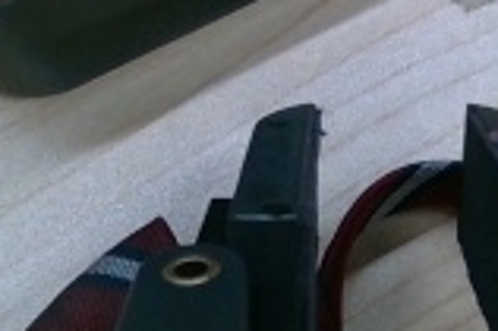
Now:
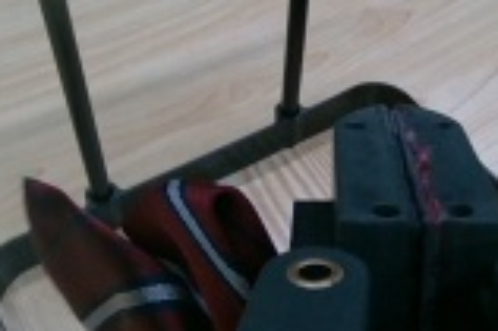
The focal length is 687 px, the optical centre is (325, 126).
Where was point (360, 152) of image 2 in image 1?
on the gripper
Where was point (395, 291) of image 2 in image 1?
on the gripper
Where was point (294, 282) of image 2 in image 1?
on the gripper
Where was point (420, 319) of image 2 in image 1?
on the gripper
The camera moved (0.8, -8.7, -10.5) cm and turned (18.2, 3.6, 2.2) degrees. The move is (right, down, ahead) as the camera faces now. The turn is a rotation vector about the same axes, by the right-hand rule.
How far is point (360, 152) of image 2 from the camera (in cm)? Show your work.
Same point in image 1: it moves with the camera, so can't triangulate
Depth ≈ 9.7 cm
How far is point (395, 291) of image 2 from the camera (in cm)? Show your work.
Same point in image 1: it moves with the camera, so can't triangulate
Depth ≈ 8.2 cm
